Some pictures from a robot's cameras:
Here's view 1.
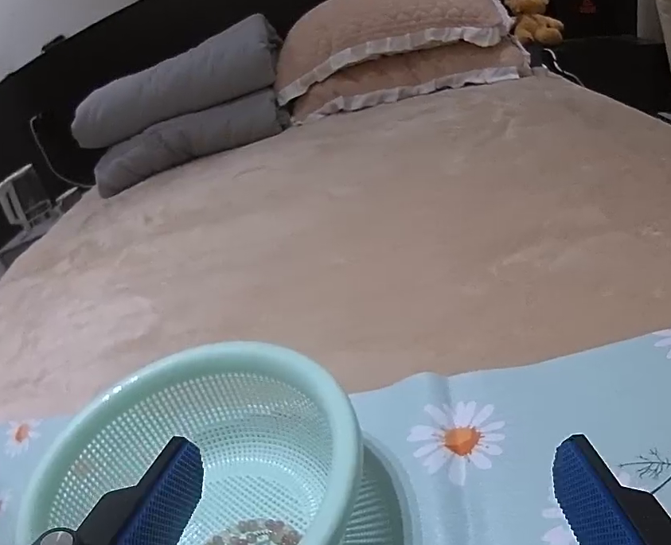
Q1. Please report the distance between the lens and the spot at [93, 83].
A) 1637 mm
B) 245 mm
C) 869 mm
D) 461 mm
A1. A) 1637 mm

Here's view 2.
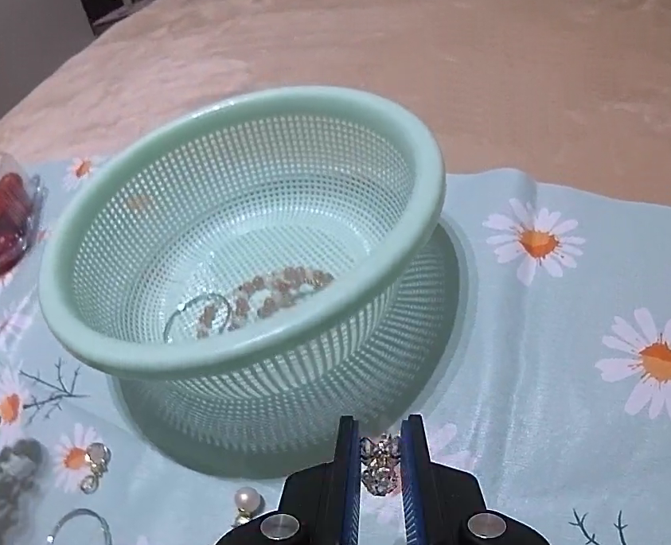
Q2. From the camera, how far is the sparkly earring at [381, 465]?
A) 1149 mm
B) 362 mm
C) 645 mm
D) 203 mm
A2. D) 203 mm

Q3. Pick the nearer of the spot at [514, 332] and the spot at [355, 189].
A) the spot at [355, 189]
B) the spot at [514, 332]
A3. B) the spot at [514, 332]

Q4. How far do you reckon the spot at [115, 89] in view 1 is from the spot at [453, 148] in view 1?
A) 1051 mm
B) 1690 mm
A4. A) 1051 mm

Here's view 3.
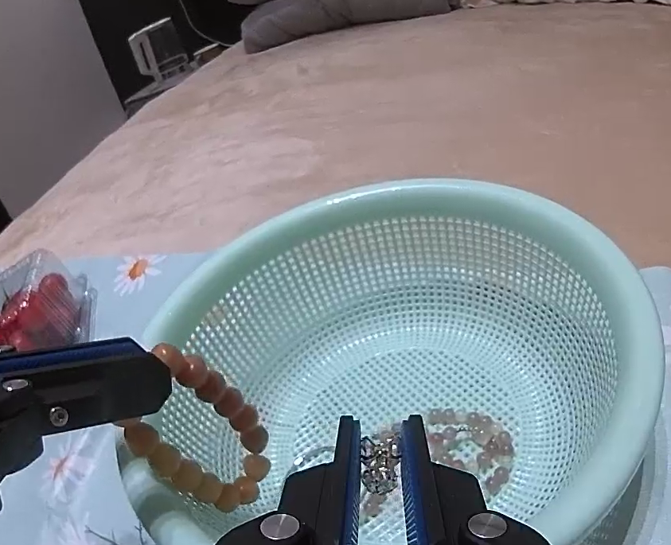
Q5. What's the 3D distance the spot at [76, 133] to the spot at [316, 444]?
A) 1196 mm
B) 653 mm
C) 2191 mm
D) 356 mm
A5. C) 2191 mm

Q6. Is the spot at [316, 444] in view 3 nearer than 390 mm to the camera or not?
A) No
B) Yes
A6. B) Yes

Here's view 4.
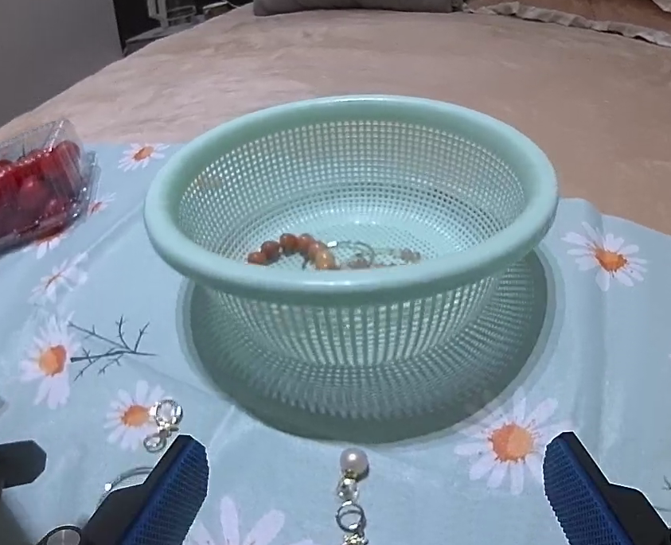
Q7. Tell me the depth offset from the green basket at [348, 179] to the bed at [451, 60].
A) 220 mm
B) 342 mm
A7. B) 342 mm

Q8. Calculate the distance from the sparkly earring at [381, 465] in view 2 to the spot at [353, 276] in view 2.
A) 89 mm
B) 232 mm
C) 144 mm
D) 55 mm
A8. A) 89 mm

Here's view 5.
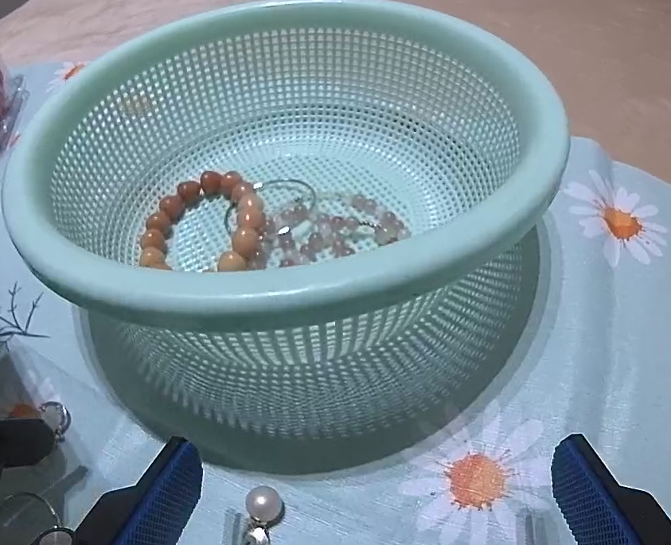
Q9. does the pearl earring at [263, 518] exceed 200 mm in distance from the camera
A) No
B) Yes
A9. A) No

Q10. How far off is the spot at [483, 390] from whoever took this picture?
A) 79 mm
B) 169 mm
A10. B) 169 mm

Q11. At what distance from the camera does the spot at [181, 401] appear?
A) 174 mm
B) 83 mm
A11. A) 174 mm

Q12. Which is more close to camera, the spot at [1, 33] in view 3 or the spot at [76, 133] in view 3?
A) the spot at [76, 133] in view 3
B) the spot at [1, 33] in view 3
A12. B) the spot at [1, 33] in view 3

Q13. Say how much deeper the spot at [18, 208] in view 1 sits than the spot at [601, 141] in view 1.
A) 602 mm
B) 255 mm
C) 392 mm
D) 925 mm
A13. D) 925 mm

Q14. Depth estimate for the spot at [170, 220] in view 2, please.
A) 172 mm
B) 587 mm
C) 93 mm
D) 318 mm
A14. D) 318 mm

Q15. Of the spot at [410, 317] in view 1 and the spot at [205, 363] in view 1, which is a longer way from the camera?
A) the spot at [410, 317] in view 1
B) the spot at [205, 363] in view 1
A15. A) the spot at [410, 317] in view 1

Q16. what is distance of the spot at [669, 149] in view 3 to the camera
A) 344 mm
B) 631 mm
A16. A) 344 mm

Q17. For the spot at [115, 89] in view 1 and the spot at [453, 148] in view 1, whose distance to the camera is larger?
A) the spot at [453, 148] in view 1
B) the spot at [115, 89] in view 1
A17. B) the spot at [115, 89] in view 1

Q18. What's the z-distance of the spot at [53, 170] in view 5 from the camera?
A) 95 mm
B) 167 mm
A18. B) 167 mm

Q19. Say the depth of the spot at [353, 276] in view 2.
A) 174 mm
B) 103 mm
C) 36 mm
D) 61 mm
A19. A) 174 mm

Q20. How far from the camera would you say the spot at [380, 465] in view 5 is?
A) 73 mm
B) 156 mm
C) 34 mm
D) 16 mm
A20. B) 156 mm

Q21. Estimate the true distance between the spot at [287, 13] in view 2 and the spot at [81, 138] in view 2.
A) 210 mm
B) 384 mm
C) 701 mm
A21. B) 384 mm

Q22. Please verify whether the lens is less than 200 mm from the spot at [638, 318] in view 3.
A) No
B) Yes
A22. B) Yes

